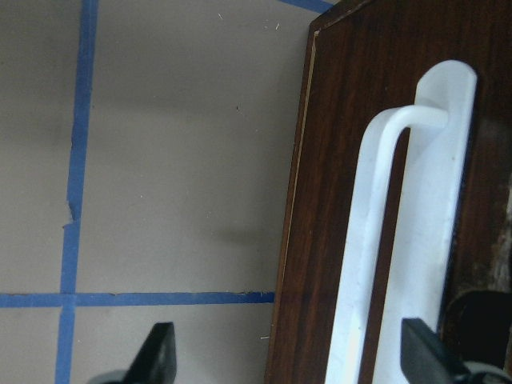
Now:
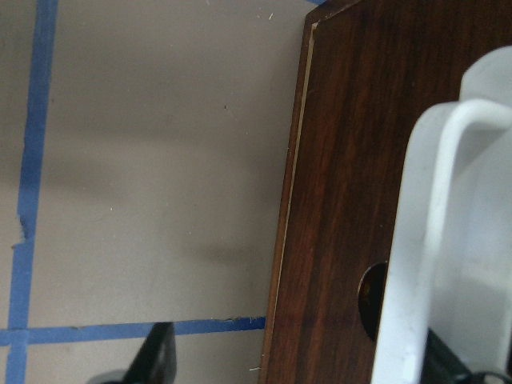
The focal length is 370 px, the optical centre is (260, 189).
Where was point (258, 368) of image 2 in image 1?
[268, 337]
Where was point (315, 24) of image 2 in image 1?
[317, 31]
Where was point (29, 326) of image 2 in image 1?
[76, 291]
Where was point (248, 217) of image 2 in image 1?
[258, 204]
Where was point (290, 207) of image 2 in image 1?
[294, 195]
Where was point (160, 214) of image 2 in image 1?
[182, 200]
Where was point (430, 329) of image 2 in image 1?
[386, 289]
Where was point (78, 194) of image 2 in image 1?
[114, 184]
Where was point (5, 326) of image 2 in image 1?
[57, 291]
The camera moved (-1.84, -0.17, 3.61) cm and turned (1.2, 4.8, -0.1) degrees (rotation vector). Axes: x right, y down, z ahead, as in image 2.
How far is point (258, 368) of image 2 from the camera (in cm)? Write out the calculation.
Same point in image 1: (268, 337)
Lens distortion: small
With the camera's turn undone = (268, 337) rotated by (-1.2, -4.8, 0.1) degrees = (237, 346)
Disparity in y = 346 - 368 = -22 px
Pixels from centre = 346 - 189 = 157 px
Depth = (focal length · move down - pixels from centre · move ahead) / disparity = (370 · (-0.17) - 157 · 3.61) / (-22) = (-62.9 - 566.77) / (-22) = -629.67 / (-22) = 28.6 cm
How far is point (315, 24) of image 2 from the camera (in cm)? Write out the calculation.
Same point in image 1: (317, 31)
Lens distortion: small
With the camera's turn undone = (317, 31) rotated by (-1.2, -4.8, 0.1) degrees = (286, 42)
Disparity in x = 286 - 315 = -29 px
Pixels from centre = 286 - 260 = 26 px
Depth = (focal length · move right - pixels from centre · move ahead) / disparity = (370 · (-1.84) - 26 · 3.61) / (-29) = (-680.8 - 93.86) / (-29) = -774.66 / (-29) = 26.7 cm
